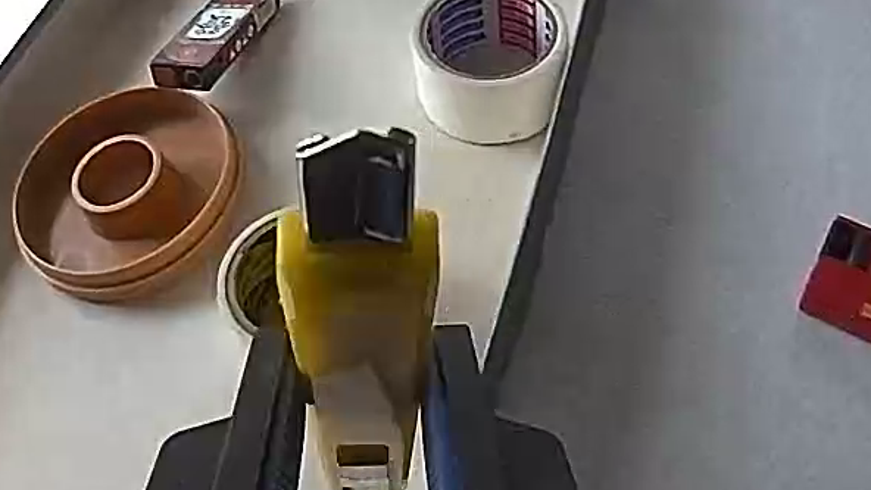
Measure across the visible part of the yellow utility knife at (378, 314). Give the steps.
Actual size ≈ 1.8 cm
Edge pixels: (281, 314), (434, 314)
Size in pixels = 434 - 281 = 153 px
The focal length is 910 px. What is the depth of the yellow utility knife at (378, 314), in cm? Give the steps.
Distance from the camera = focal length · actual size / size in pixels = 910 · 1.8 / 153 = 10.7 cm
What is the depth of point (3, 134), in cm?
32.7
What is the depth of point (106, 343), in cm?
27.6
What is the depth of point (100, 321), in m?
0.282
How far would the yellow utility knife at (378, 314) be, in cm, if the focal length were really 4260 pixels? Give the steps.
Distance from the camera = focal length · actual size / size in pixels = 4260 · 1.8 / 153 = 50.1 cm
